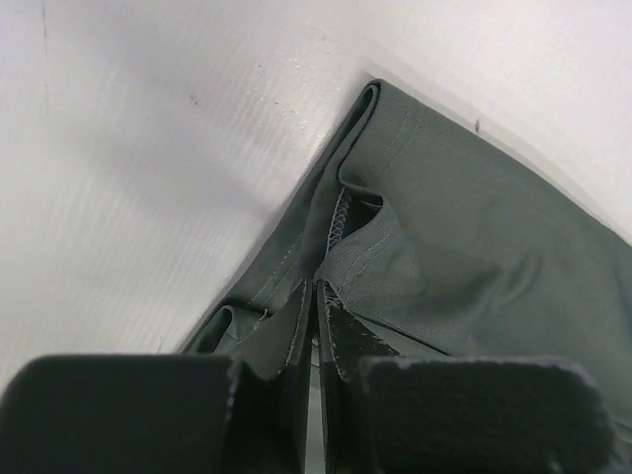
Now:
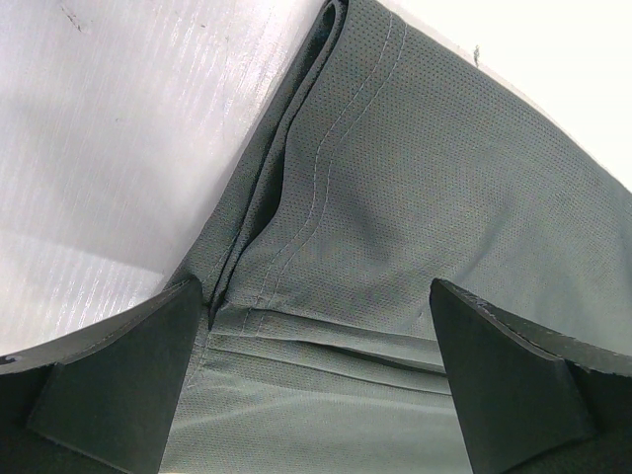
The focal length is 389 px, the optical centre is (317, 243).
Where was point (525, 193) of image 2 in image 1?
[524, 234]
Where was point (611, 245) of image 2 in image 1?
[607, 285]
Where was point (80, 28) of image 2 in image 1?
[196, 103]
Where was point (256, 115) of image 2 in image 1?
[308, 164]
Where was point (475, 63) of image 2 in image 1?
[476, 132]
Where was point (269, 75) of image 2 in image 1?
[319, 137]
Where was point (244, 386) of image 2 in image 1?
hidden
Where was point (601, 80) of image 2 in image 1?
[582, 146]
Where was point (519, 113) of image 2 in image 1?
[514, 169]
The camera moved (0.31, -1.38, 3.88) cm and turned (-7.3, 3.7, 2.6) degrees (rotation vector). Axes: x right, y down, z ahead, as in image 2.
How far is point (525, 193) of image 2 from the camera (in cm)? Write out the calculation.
Same point in image 1: (524, 234)
Lens distortion: small
Corrected for the turn = (524, 234) rotated by (7.3, -3.7, -2.6) degrees = (493, 176)
Shift in x = 493 - 525 = -32 px
Pixels from centre = 493 - 317 = 176 px
Depth = (focal length × move right - pixels from centre × move ahead) / shift = (389 × 0.31 - 176 × 3.88) / (-32) = (120.59 - 682.88) / (-32) = -562.29 / (-32) = 17.6 cm
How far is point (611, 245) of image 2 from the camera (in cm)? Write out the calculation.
Same point in image 1: (607, 285)
Lens distortion: small
Corrected for the turn = (607, 285) rotated by (7.3, -3.7, -2.6) degrees = (569, 223)
Shift in x = 569 - 611 = -42 px
Pixels from centre = 569 - 317 = 252 px
Depth = (focal length × move right - pixels from centre × move ahead) / shift = (389 × 0.31 - 252 × 3.88) / (-42) = (120.59 - 977.76) / (-42) = -857.17 / (-42) = 20.4 cm
